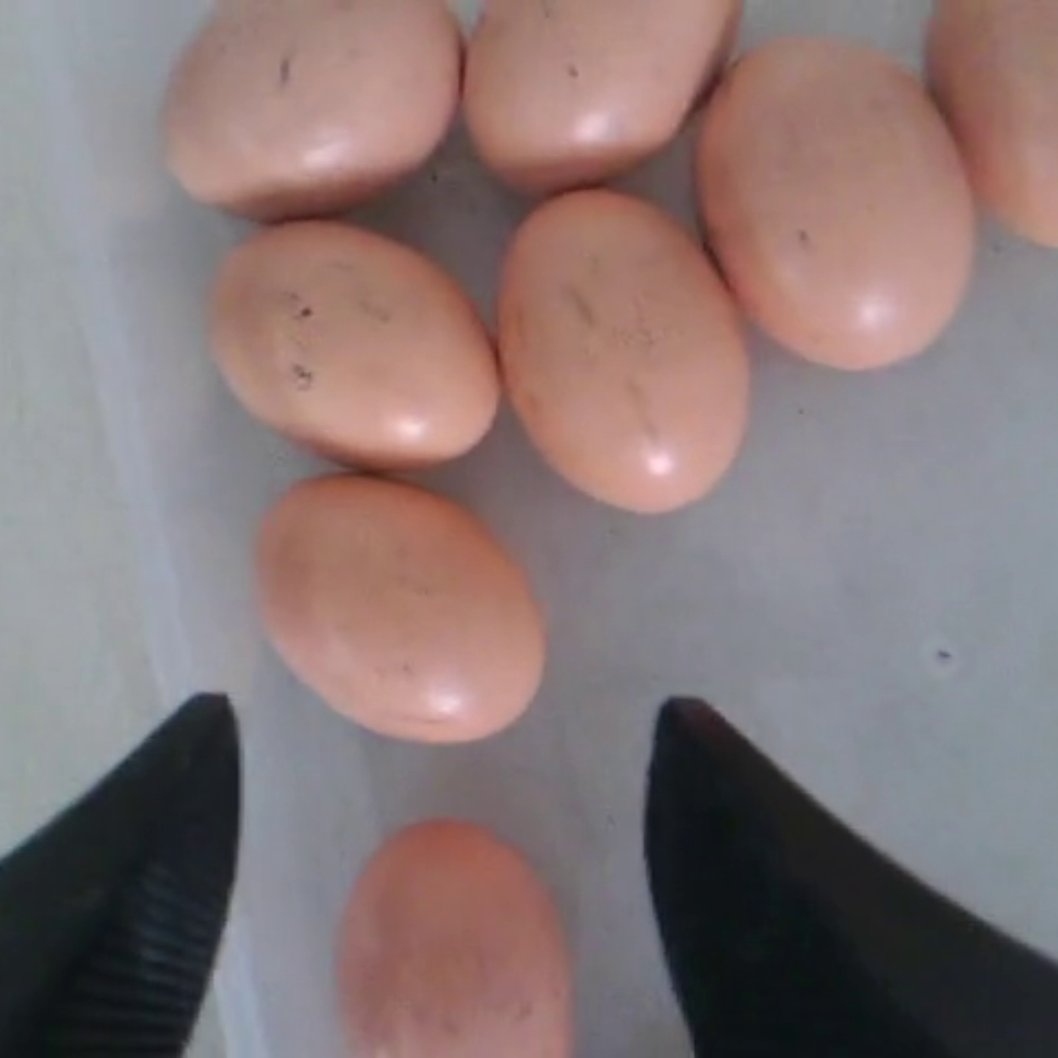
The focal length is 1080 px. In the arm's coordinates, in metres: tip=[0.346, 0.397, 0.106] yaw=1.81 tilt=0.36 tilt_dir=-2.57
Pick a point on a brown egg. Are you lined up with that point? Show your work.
Brown egg: at (450, 937)
Where the gripper would land: (493, 668)
Gap right in the picture ≈ -0.006 m
Gap up in the picture ≈ -0.044 m
Picture right, in the arm's axes = (cos(yaw), sin(yaw)) = (cos(1.81), sin(1.81)) = (-0.237, 0.972)
Picture up, in the arm's axes = (-sin(yaw), cos(yaw)) = (-0.972, -0.237)
Move = gap right · picture right + gap up · picture up = -0.006 · (-0.237, 0.972) + (-0.044) · (-0.972, -0.237) = (0.044, 0.005) m
Goal = tip + move = (0.346, 0.397) + (0.044, 0.005) = (0.390, 0.402) m
Distance to move = √(0.044² + 0.005²) = 0.044 m
Lined up (within 0.02 m)? 0.044 ≥ 0.02, so no
